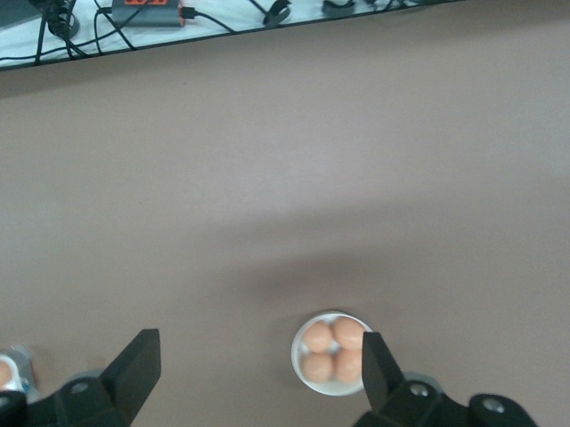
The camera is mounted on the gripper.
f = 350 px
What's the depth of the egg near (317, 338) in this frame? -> 0.474 m
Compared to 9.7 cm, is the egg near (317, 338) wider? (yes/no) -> no
